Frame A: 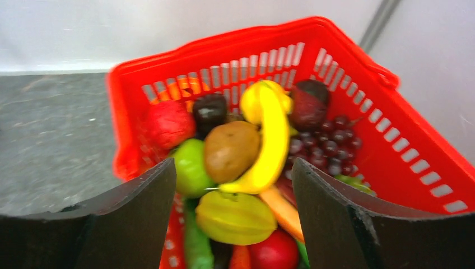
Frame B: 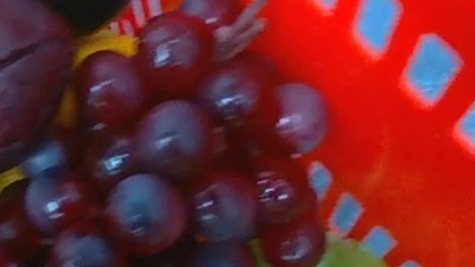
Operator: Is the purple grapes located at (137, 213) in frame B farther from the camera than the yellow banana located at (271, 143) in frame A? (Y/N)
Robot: N
